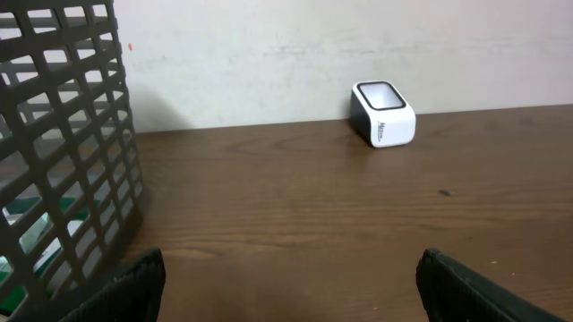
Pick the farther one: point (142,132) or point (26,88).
Point (142,132)
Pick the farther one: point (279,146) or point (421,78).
Point (421,78)
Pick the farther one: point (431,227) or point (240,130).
Point (240,130)
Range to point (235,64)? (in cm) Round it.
55 cm
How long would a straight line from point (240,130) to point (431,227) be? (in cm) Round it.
39 cm
